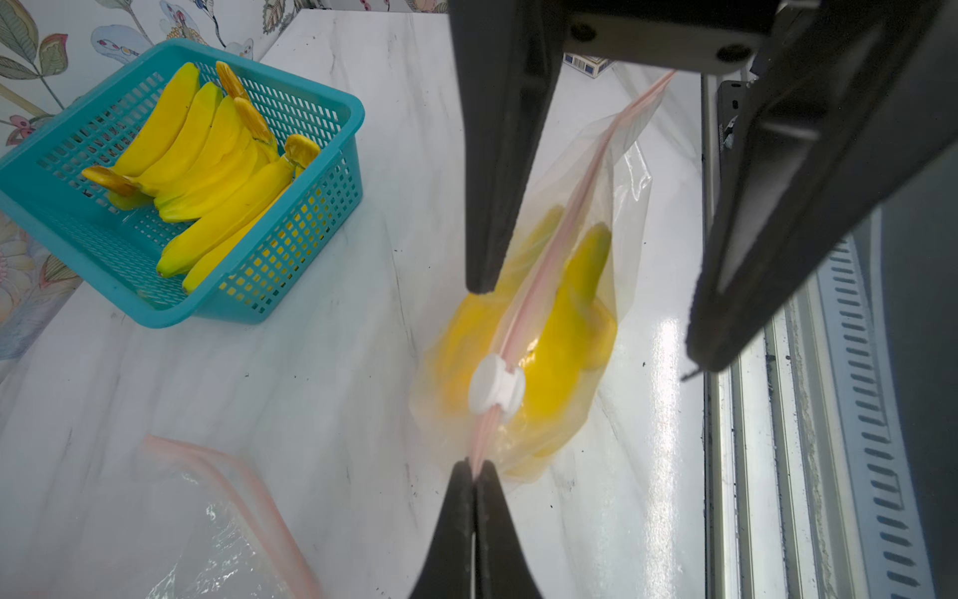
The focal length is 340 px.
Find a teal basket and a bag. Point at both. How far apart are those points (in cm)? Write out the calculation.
Teal basket: pixel (317, 210), depth: about 34.7 cm
Bag: pixel (184, 533), depth: about 28.1 cm
Difference across the image: about 27.9 cm
Depth difference = 34.7 - 28.1 = 6.6 cm
Straight-line distance = sqrt(difference across the image^2 + depth difference^2) = sqrt(27.9^2 + 6.6^2) = 28.7 cm
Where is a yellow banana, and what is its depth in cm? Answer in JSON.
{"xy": [154, 140], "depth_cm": 40.8}
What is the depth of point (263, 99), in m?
0.408
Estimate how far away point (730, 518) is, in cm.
25.1
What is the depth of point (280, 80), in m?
0.370
